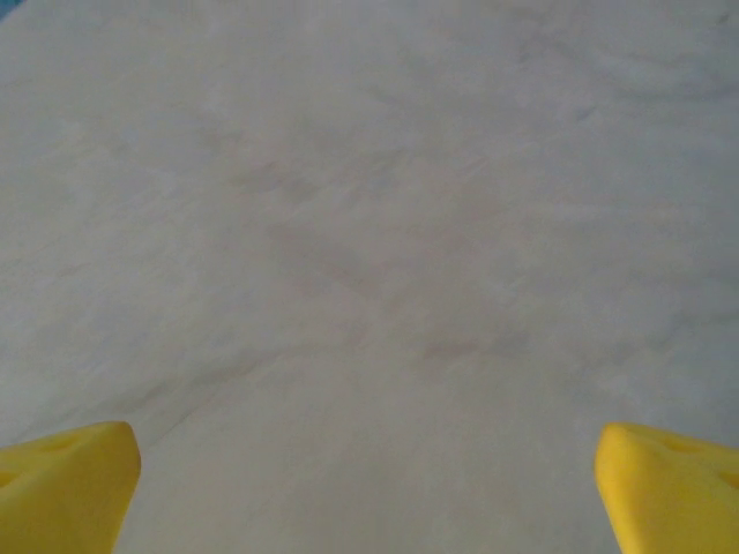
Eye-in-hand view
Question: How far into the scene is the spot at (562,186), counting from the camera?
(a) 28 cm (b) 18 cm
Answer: (b)

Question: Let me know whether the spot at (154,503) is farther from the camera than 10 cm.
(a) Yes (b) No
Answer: (a)

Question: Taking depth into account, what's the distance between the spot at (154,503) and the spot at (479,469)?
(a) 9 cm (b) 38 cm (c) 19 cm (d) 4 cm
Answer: (a)

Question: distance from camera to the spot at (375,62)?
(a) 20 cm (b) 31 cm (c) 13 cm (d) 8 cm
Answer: (a)

